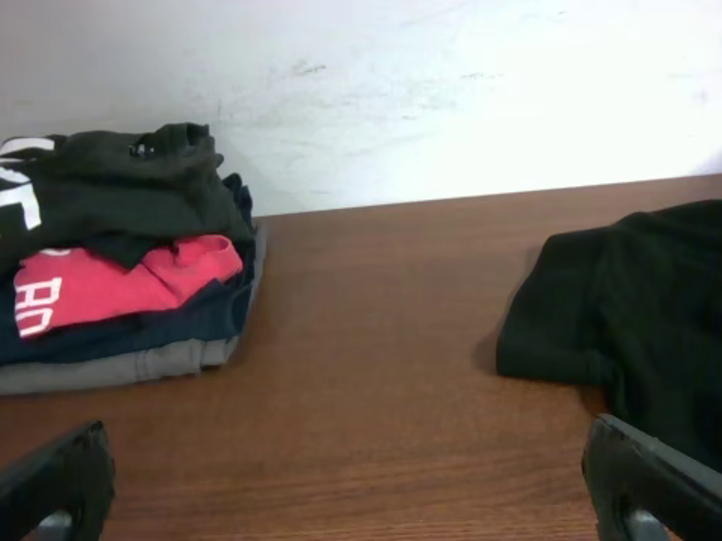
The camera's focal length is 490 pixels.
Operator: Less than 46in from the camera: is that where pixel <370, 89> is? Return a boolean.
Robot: true
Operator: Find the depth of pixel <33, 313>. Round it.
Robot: 34cm
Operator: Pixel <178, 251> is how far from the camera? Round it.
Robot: 38cm
